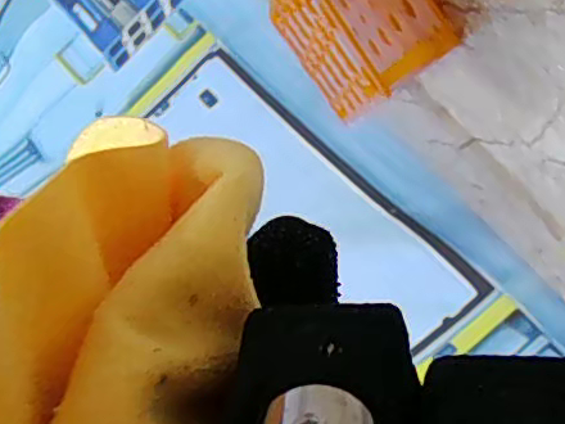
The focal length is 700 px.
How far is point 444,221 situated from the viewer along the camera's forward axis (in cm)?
61.5

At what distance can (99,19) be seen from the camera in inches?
38.05

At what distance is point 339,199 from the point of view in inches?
27.09

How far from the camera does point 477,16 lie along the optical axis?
338 mm

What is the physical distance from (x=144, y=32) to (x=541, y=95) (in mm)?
696

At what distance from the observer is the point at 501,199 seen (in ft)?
1.646

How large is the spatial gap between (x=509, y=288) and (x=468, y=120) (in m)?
0.166

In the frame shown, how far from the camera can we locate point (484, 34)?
34.4cm

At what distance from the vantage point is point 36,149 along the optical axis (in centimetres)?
95.7

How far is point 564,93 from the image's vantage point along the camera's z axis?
0.999 ft

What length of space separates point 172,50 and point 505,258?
531 mm

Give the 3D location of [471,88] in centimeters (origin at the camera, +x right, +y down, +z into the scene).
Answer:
(11.1, -7.1, 40.8)

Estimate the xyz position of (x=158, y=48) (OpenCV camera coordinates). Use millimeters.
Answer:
(-150, -200, 928)

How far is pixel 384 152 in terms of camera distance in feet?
2.281

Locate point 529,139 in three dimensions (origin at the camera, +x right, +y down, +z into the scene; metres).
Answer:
(0.136, -0.039, 0.377)

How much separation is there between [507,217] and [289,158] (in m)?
0.297
